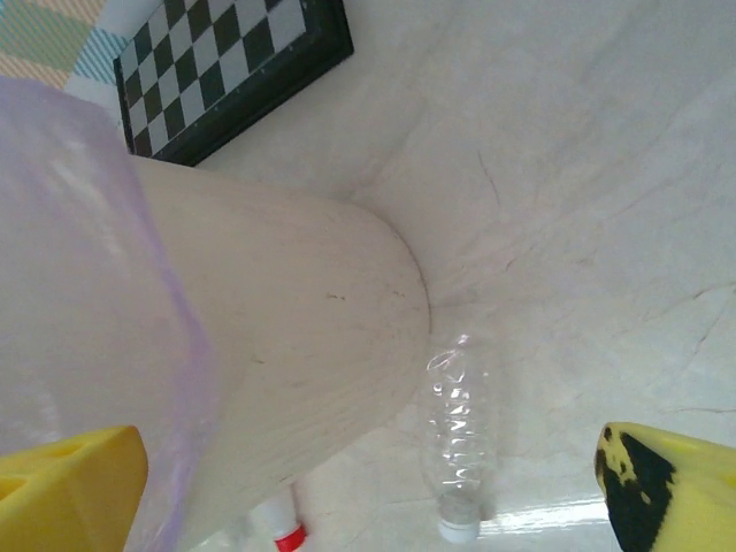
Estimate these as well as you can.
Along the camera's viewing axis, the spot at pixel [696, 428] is 26.5 centimetres out.
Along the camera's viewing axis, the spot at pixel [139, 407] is 15.8 centimetres out.
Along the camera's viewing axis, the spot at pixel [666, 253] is 27.1 centimetres out.
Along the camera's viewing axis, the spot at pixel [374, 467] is 41.7 centimetres out.
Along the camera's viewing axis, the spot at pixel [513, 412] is 33.3 centimetres out.
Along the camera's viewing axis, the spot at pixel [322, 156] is 43.8 centimetres out.
